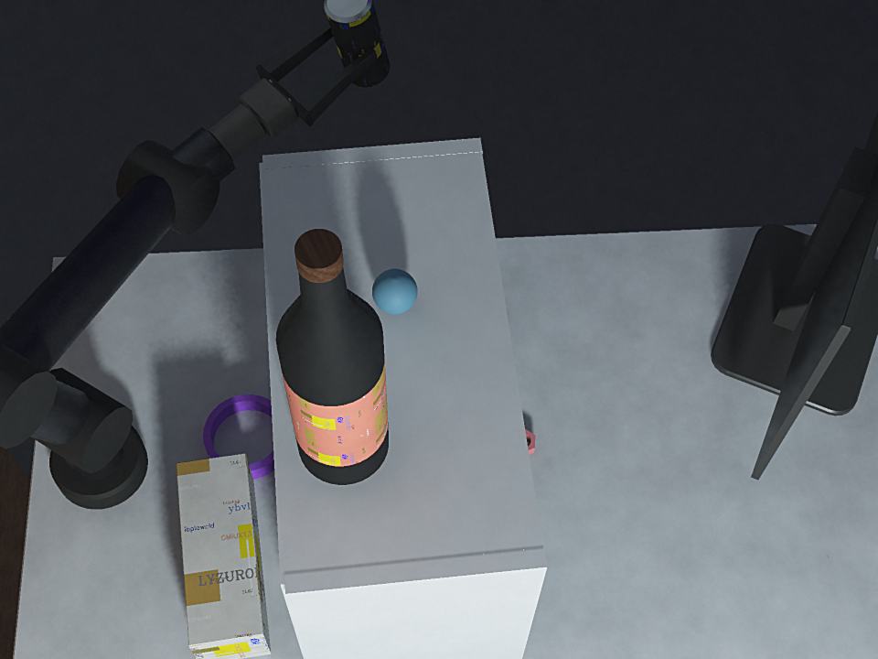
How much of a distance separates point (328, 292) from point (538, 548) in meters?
0.320

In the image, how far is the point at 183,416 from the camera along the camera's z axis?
1417 mm

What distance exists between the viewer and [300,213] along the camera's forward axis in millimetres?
1172

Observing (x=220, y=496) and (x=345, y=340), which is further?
(x=220, y=496)

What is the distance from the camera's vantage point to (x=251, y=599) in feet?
4.076

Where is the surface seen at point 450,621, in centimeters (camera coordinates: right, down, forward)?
(1.0, 25.7, 111.8)

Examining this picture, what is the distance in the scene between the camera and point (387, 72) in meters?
1.482

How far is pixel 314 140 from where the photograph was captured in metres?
2.491

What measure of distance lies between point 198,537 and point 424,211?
0.403 m

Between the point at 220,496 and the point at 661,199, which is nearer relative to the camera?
the point at 220,496

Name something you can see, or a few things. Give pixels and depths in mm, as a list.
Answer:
- ball (394, 291): 1090 mm
- box (222, 559): 1262 mm

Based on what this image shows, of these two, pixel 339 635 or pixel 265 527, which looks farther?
pixel 265 527

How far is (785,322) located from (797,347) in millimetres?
120

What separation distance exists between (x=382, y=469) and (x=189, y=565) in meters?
0.312

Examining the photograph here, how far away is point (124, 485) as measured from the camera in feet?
4.403

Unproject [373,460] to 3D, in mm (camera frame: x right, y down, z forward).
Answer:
(-53, 106, 1027)

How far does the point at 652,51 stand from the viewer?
2.611 metres

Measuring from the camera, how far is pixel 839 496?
1.381m
